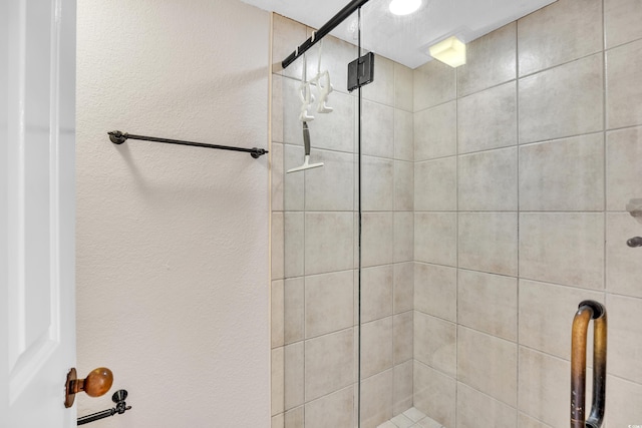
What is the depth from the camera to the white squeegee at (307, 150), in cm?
126.0
